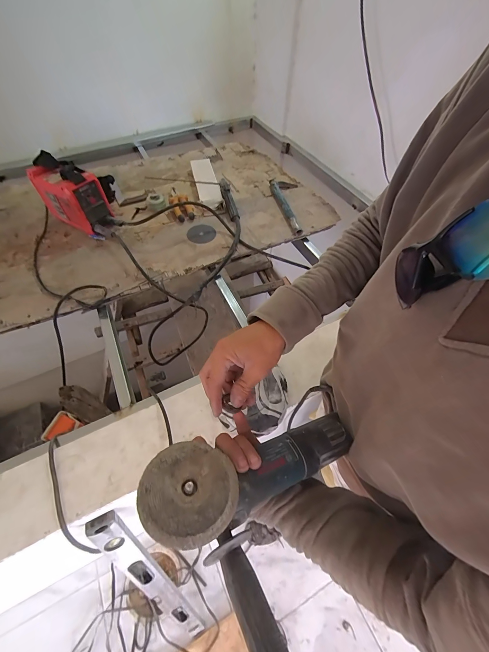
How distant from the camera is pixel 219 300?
164.6 centimetres

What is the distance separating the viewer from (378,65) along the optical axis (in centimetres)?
77.0

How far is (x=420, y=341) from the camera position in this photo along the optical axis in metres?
0.222

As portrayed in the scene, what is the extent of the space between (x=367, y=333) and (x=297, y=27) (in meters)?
1.255

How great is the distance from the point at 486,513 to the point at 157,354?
1.451m

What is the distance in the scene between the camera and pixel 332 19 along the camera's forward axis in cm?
100.9

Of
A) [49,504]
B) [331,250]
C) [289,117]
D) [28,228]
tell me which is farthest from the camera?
[289,117]

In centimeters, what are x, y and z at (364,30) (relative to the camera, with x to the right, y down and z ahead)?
(33.1, -81.6, 74.0)

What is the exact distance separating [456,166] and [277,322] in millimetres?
219

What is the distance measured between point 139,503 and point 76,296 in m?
0.621

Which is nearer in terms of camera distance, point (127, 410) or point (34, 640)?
point (127, 410)

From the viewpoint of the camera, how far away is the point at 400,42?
74.3 cm

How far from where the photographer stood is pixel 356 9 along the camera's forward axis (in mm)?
1024

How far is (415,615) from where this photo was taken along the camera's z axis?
240mm

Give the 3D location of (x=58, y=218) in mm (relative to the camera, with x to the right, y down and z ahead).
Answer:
(-595, -342, 855)

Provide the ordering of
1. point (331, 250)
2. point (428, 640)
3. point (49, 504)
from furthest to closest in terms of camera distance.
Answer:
point (49, 504), point (331, 250), point (428, 640)

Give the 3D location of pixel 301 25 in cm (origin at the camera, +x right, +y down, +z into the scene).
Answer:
(20.6, -107.8, 96.1)

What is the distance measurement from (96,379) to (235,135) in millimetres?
1984

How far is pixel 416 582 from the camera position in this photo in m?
0.245

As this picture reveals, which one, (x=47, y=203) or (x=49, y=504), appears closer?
(x=49, y=504)

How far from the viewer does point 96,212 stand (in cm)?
79.2

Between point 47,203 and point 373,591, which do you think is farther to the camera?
point 47,203

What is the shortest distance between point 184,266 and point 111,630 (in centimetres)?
118.7
